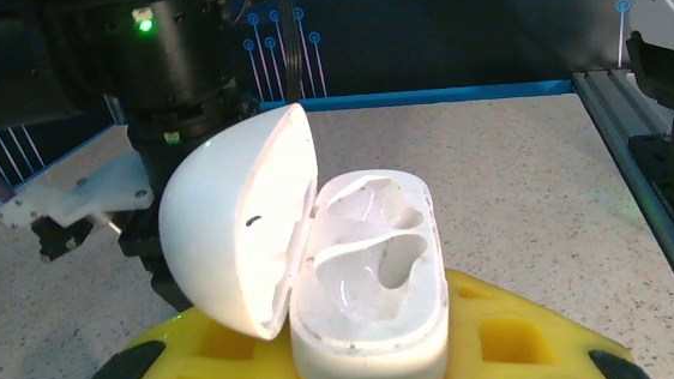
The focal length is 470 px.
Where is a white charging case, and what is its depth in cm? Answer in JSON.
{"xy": [347, 259], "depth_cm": 6.5}
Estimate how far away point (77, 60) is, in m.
0.201
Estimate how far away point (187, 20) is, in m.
0.200
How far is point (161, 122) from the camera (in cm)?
21.7
